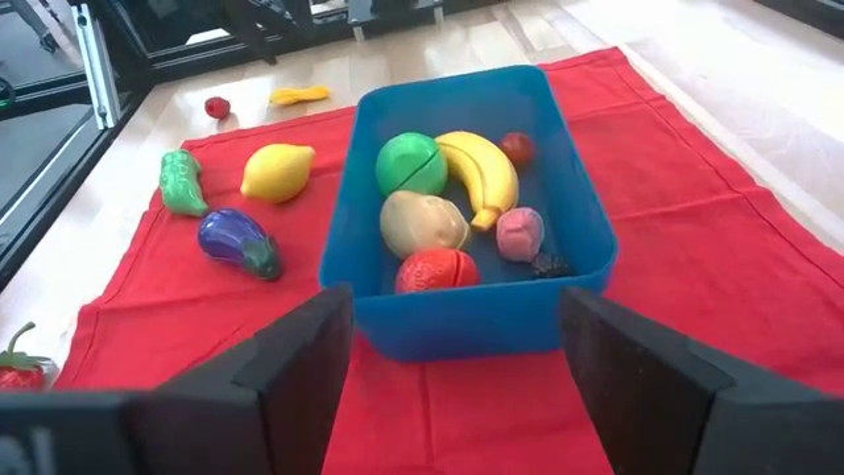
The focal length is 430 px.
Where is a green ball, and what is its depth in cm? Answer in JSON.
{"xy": [412, 166], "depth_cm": 27.1}
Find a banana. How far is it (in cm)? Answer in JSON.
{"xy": [479, 162], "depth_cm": 27.9}
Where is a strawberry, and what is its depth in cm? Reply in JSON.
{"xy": [21, 371], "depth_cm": 24.0}
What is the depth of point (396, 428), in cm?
19.8
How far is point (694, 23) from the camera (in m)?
0.42
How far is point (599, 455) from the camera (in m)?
0.17
